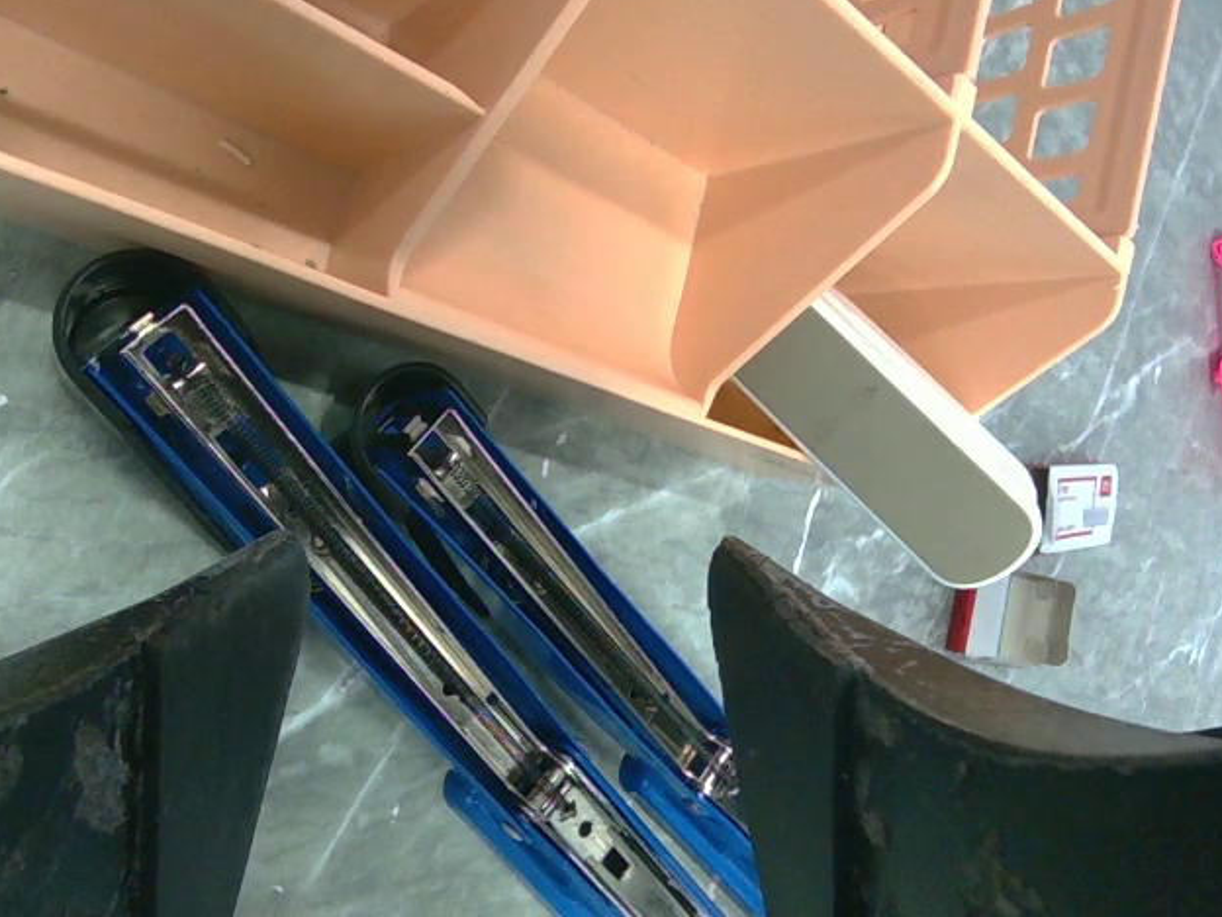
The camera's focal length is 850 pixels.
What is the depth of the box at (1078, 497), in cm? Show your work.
Real size ≈ 3.8 cm
Endpoints: (1078, 465), (1078, 547)
Apparent size = 547 − 465 = 82 px
Depth = focal length × real size ÷ apparent size = 850 × 3.8 ÷ 82 = 39.4 cm
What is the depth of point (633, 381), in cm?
17.8
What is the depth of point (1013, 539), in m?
0.192
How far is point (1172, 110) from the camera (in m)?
0.425
